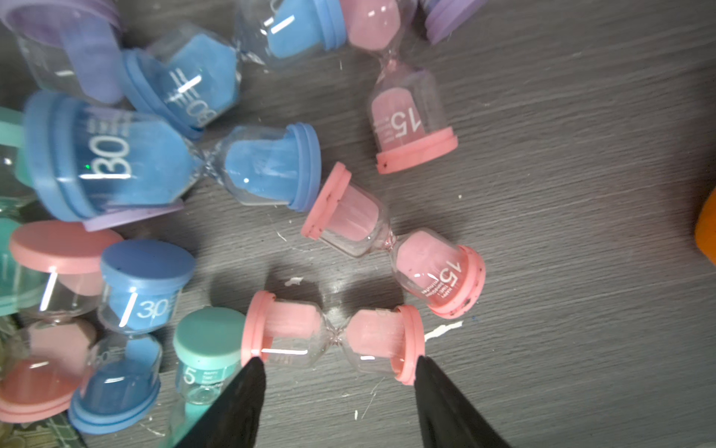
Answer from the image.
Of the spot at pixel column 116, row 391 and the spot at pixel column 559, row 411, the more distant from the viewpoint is the spot at pixel column 559, row 411.
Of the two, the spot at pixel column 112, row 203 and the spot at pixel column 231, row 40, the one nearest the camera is the spot at pixel column 112, row 203.
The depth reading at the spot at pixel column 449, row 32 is 13.9 centimetres.
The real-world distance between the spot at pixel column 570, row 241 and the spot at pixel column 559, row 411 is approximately 13.3 centimetres.
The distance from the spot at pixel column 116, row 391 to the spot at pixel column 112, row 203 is 11.8 centimetres.
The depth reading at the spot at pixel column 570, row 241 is 17.0 centimetres.
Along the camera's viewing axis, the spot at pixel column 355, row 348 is 15.0 centimetres out.
